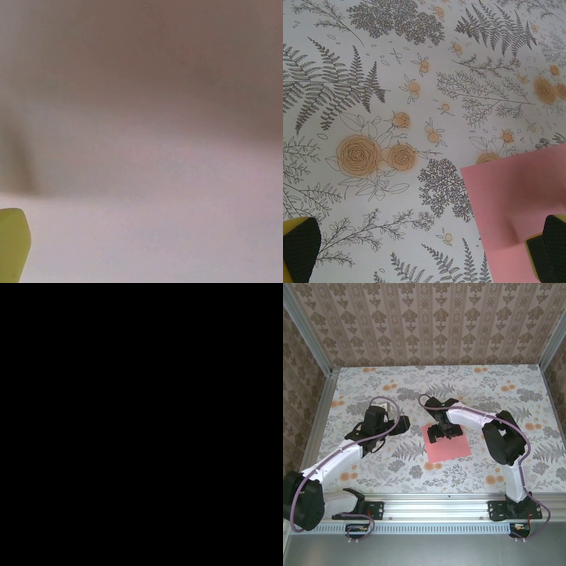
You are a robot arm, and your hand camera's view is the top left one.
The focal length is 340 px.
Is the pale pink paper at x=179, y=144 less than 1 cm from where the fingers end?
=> No.
